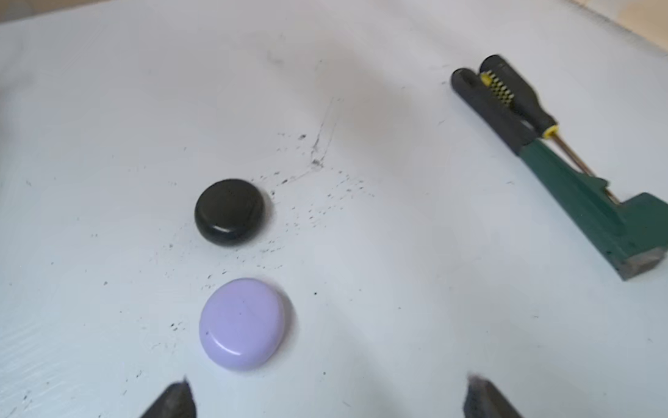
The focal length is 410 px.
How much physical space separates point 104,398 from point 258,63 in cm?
31.0

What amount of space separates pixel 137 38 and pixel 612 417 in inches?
20.13

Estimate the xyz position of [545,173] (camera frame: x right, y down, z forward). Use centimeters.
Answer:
(16.7, -2.8, 32.7)

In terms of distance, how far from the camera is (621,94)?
0.415 meters

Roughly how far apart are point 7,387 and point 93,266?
0.075 meters

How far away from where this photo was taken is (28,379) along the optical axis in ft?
0.772

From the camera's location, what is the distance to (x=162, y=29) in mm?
453

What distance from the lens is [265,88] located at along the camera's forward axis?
1.298ft

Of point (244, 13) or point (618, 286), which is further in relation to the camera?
point (244, 13)

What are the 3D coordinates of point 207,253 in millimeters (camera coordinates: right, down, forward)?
(-88, 28, 287)

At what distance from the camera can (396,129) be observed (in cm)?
36.8

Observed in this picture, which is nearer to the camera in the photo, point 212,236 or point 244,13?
point 212,236

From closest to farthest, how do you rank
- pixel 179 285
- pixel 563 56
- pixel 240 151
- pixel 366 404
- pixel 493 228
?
pixel 366 404 < pixel 179 285 < pixel 493 228 < pixel 240 151 < pixel 563 56

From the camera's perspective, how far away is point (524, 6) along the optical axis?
1.694 feet

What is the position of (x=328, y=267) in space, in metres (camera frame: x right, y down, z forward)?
(-0.004, 0.036, 0.285)

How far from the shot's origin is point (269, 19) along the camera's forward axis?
473 mm

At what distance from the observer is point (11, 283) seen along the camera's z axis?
0.879 feet

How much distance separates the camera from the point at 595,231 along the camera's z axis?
29.8 cm

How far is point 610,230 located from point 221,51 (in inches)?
15.13

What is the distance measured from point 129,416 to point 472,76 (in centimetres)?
36.9

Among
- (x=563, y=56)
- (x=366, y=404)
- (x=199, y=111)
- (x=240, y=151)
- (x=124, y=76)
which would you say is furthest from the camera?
(x=563, y=56)

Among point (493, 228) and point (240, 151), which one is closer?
point (493, 228)

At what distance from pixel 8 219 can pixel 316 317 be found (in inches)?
9.33
